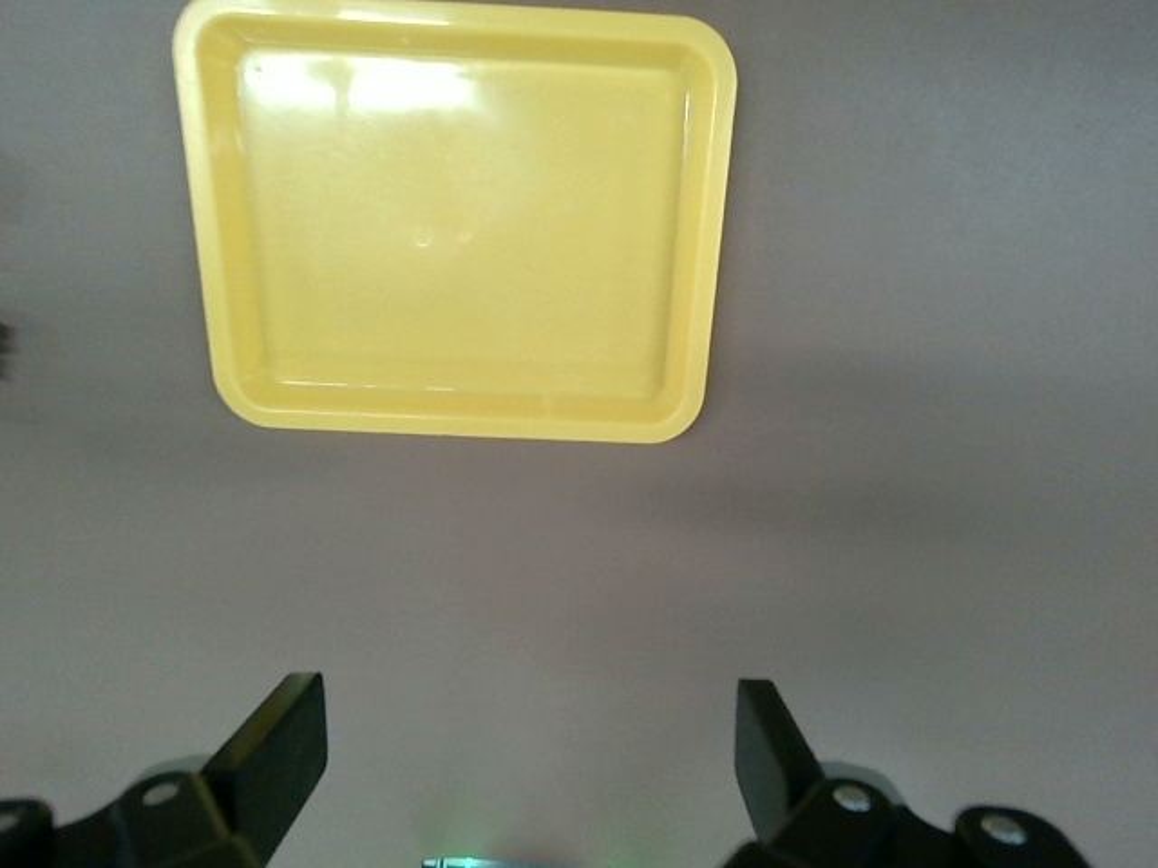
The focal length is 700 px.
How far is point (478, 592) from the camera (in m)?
0.558
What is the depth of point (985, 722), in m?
0.605
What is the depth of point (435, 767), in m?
0.614
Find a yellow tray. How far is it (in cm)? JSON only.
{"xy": [460, 219], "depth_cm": 46.8}
